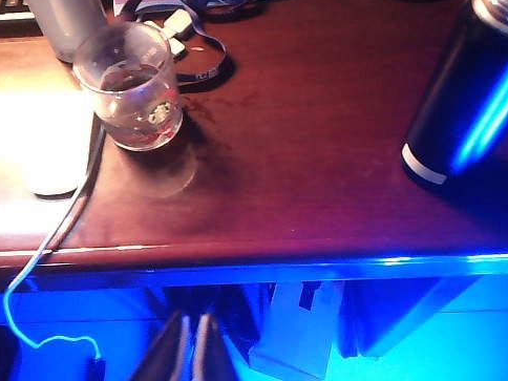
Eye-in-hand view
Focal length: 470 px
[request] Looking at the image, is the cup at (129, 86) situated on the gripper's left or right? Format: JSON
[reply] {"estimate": "left"}
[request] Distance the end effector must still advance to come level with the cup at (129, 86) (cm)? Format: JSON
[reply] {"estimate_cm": 30.1}
